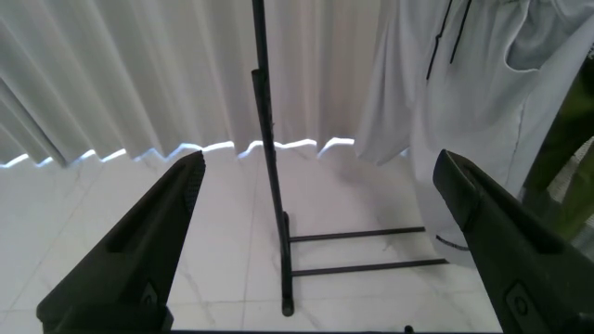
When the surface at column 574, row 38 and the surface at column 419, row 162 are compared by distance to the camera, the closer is the surface at column 574, row 38.
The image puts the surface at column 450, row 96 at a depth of 0.64 m.
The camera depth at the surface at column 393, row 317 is 0.98 m.
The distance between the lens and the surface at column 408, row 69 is 0.66 m.
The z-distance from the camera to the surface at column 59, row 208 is 1.37 m.
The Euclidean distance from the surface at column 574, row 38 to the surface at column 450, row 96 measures 0.21 m.
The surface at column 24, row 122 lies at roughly 1.38 m from the camera.
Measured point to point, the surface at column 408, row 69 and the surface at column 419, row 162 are 0.23 m apart.
